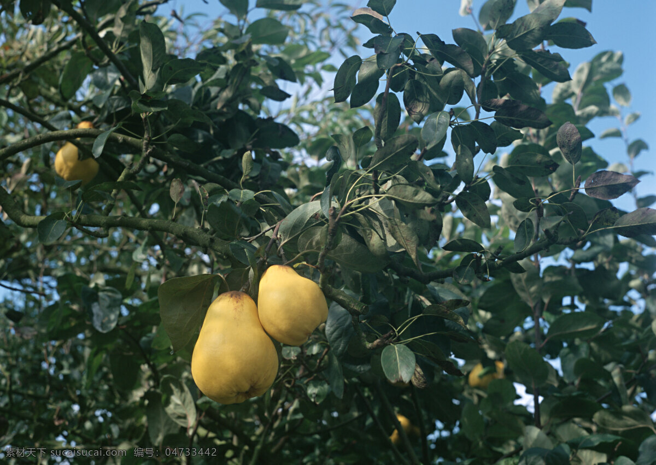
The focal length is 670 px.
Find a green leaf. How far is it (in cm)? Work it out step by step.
Pixel: (184, 305)
Endpoints: (173, 349), (196, 275)
Apparent span = √((196 - 173)² + (349 - 275)²) = 77 px
True span ≈ 7.6 cm
Depth = focal length × true span / apparent span = 670 × 7.6 / 77 = 66.1 cm
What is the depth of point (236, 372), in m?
0.598
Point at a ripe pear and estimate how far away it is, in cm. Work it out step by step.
Pixel: (233, 351)
Endpoints: (232, 291), (235, 402)
Apparent span = √((235 - 232)² + (402 - 291)²) = 111 px
True span ≈ 10.2 cm
Depth = focal length × true span / apparent span = 670 × 10.2 / 111 = 61.6 cm
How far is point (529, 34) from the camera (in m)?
0.734
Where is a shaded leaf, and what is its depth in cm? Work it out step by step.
Pixel: (609, 184)
Endpoints: (585, 186), (639, 182)
Apparent span = √((639 - 585)² + (186 - 182)²) = 54 px
True span ≈ 5.4 cm
Depth = focal length × true span / apparent span = 670 × 5.4 / 54 = 67.0 cm
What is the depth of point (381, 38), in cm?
69.3
